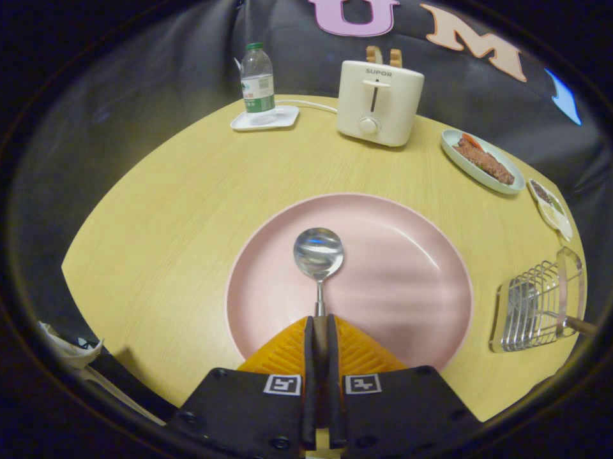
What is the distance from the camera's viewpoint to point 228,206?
24.3 cm

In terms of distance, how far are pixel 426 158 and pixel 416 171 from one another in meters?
0.060

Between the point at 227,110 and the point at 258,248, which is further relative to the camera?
the point at 227,110

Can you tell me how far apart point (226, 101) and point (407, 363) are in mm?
965

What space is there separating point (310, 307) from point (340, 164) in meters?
0.218

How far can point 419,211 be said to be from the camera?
22.3cm

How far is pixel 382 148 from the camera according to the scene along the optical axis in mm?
306

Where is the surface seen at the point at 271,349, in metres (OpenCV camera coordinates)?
(-0.021, 0.073, 0.094)

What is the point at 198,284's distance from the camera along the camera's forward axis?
184 mm

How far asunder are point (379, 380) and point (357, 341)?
0.146 feet

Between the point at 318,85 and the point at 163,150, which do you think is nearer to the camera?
the point at 163,150

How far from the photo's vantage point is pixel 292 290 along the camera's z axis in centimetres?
17.0

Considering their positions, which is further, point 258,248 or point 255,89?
point 255,89

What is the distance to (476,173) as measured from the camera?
24.1 cm

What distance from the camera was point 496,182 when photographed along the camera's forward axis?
8.57 inches

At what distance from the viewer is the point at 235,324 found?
0.137 m

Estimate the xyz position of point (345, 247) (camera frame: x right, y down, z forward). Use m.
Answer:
(0.036, 0.019, 0.191)

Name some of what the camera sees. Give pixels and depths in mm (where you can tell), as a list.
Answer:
- spoon [318,255]: 180 mm
- pink plate [408,280]: 167 mm
- wire cutlery holder [533,309]
